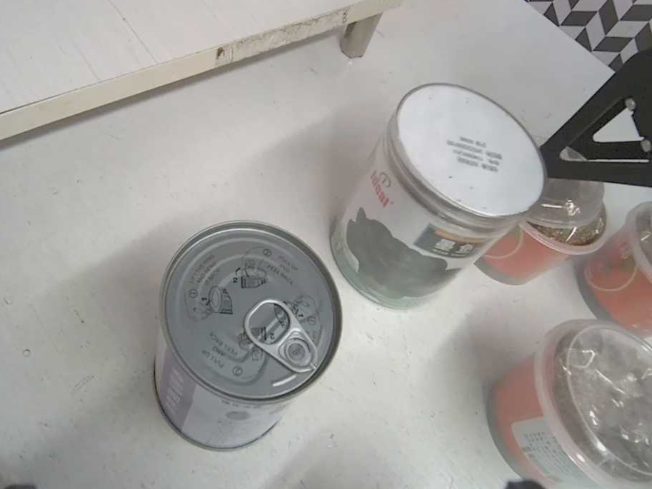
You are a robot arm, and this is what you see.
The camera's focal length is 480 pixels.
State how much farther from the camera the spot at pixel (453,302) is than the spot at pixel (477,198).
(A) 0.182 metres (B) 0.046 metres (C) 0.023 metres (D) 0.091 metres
(D)
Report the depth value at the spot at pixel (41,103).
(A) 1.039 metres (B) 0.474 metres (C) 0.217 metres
(C)
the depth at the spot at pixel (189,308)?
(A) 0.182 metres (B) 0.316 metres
(A)
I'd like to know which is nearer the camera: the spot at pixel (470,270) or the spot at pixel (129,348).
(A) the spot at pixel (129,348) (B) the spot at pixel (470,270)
(A)
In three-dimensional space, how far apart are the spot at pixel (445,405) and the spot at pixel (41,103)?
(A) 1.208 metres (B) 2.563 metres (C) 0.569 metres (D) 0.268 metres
(D)
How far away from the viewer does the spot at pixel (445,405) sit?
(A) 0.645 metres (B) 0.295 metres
(B)
